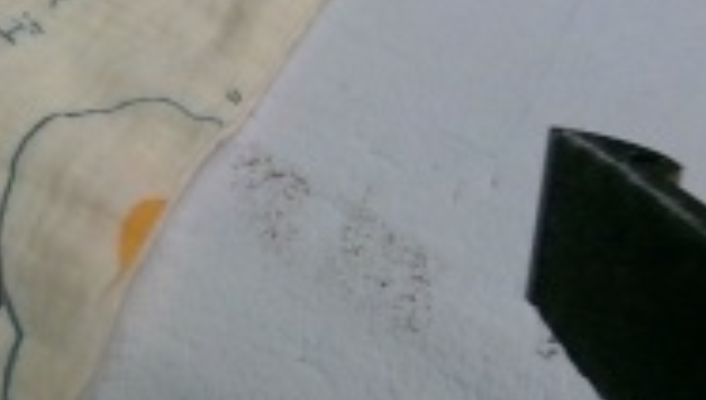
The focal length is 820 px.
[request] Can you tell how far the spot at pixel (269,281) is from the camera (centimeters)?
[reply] 16.4 cm
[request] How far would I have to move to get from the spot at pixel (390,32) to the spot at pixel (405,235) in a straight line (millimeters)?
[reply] 64 mm
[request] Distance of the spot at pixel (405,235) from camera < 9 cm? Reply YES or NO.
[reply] NO
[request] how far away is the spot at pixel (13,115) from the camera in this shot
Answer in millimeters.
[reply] 173 mm
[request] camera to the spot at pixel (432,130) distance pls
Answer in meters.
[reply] 0.199 m
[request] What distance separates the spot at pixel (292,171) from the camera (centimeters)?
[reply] 18.2 cm
